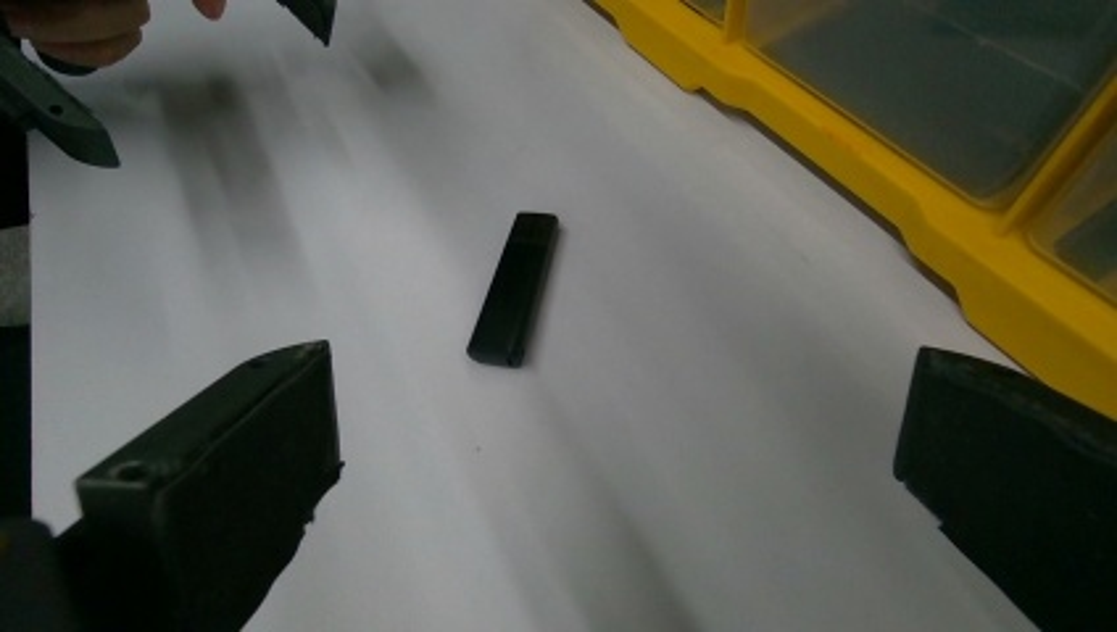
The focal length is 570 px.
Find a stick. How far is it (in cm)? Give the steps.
Pixel: (515, 288)
Edge pixels: (494, 281), (542, 297)
Span in pixels = √((542 - 494)² + (297 - 281)²) = 51 px
True span ≈ 1.8 cm
Distance = focal length · true span / span in pixels = 570 · 1.8 / 51 = 20.1 cm
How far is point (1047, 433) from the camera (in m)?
0.067
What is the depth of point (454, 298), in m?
0.208
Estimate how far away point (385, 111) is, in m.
0.274
